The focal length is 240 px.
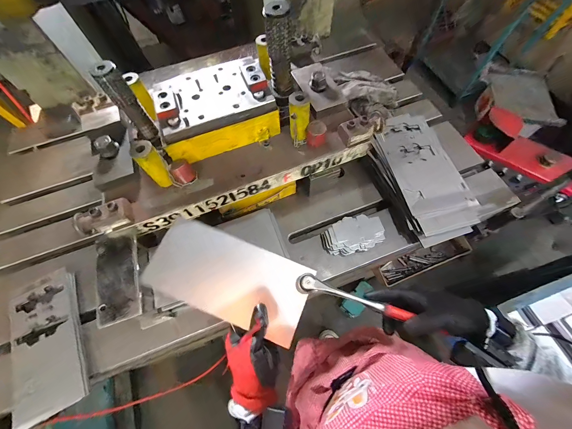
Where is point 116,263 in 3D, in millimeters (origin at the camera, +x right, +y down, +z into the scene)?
(-307, 89, 442)

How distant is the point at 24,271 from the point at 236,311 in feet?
1.869

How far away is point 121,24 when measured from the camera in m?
1.668

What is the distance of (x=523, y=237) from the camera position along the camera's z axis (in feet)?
3.978

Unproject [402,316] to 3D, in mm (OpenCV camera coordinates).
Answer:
(164, 144, 342)

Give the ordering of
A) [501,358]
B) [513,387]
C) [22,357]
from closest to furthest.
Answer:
[513,387]
[501,358]
[22,357]

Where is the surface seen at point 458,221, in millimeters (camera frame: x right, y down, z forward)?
(376, 15, 531)

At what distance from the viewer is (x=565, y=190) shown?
36.03 inches

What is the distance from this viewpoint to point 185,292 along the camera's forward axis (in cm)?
35.4

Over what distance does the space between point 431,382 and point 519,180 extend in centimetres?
114.0

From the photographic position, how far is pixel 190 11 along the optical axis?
6.037 ft

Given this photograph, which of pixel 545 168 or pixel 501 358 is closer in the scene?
pixel 501 358

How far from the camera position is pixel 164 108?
466mm

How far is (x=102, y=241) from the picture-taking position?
45.9cm

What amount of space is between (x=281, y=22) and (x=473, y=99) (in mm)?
2594

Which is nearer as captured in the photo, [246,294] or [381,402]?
[381,402]

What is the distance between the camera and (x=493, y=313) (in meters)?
0.330

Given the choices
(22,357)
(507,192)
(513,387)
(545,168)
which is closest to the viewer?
(513,387)

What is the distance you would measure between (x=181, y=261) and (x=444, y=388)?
34.2 centimetres

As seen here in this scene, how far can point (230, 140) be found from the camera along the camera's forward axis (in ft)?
1.720

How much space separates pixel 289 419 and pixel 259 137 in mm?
485

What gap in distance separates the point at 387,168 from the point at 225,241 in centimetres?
42.3

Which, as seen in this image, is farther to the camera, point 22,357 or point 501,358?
point 22,357
